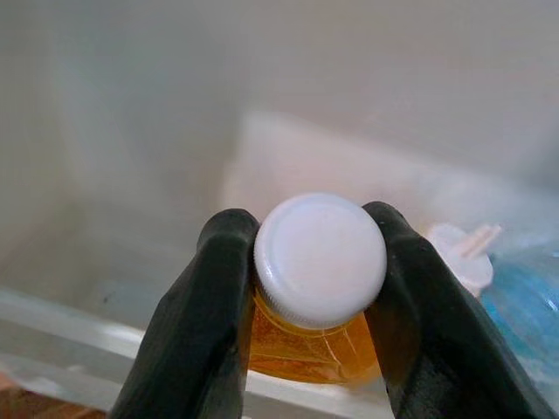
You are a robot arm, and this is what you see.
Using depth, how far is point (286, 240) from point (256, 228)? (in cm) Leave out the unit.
1.3
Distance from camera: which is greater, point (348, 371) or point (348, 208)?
point (348, 371)
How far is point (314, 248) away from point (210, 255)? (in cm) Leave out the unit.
2.1
